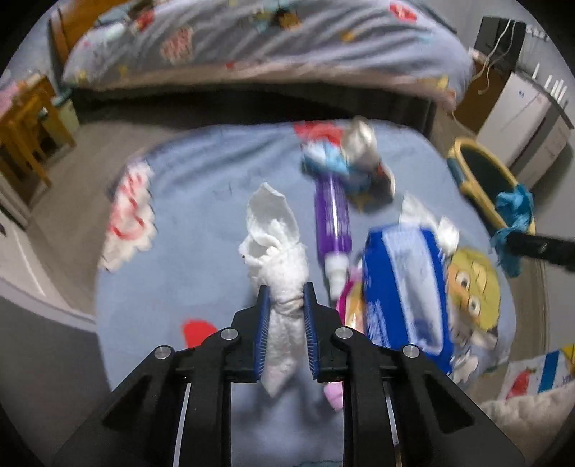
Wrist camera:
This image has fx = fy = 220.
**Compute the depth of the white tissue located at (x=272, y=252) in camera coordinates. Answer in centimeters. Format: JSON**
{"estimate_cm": 12.7}

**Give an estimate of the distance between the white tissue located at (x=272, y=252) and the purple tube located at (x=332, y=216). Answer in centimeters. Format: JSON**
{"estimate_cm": 9.8}

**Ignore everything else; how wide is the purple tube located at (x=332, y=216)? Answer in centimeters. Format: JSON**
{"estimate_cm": 3.2}

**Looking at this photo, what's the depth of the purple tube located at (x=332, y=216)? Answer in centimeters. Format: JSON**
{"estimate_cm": 20.6}

